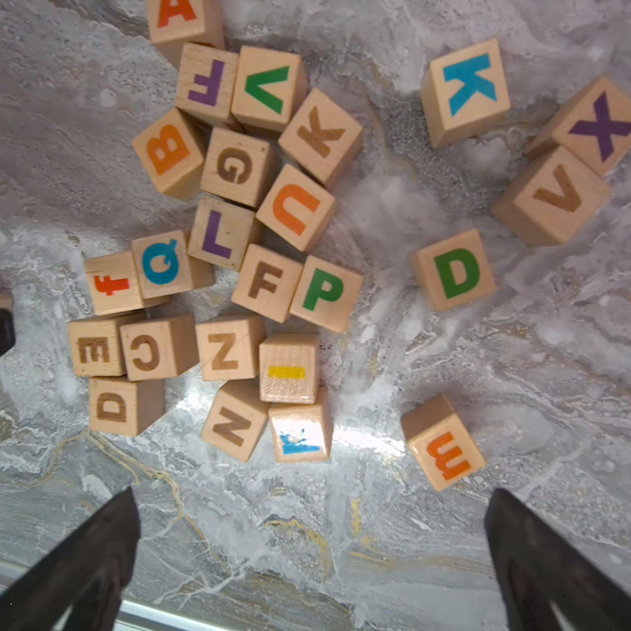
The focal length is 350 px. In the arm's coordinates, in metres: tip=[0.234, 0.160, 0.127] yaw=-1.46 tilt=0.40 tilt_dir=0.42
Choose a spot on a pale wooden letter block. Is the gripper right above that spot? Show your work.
Pale wooden letter block: pixel (438, 439)
Going straight down, the gripper lands at: (333, 383)
Error right in the image ≈ 0.055 m
Error up in the image ≈ -0.016 m
Image right, in the arm's axes = (cos(yaw), sin(yaw)) = (cos(-1.46), sin(-1.46)) = (0.111, -0.994)
Image up, in the arm's axes = (-sin(yaw), cos(yaw)) = (0.994, 0.111)
Move = error right × image right + error up × image up = 0.055 × (0.111, -0.994) + (-0.016) × (0.994, 0.111) = (-0.010, -0.056) m
Target = tip + move = (0.234, 0.160) + (-0.010, -0.056) = (0.224, 0.104) m
Distance to move = √((-0.010)² + (-0.056)²) = 0.057 m
Lined up (within 0.02 m)? 0.057 ≥ 0.02, so no
